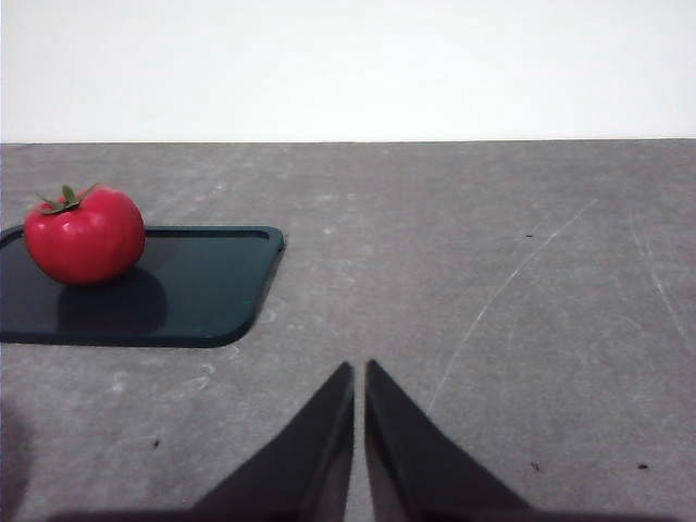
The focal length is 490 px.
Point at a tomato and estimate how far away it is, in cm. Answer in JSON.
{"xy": [86, 235], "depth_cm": 35.2}
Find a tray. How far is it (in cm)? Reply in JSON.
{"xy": [208, 287], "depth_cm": 38.2}
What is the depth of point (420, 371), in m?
0.303
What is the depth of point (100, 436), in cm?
26.7
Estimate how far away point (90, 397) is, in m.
0.291
